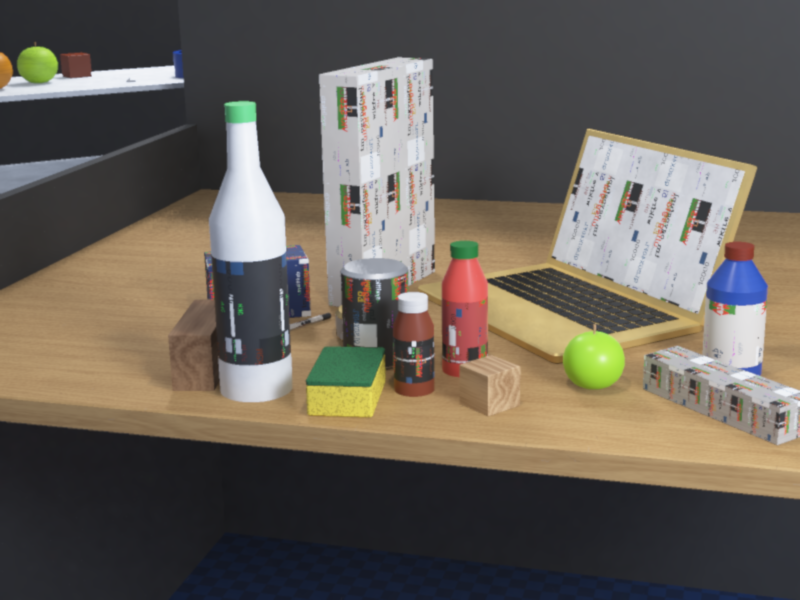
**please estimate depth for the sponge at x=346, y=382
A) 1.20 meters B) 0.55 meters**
A)

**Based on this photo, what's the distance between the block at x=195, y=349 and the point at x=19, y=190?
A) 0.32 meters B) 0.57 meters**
B)

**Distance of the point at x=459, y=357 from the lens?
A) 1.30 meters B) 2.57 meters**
A)

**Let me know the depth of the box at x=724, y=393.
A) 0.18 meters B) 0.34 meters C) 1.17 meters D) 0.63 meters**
C)

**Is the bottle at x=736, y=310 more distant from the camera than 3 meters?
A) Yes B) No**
B)

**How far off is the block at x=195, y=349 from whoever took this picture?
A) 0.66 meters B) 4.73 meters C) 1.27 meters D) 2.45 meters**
C)

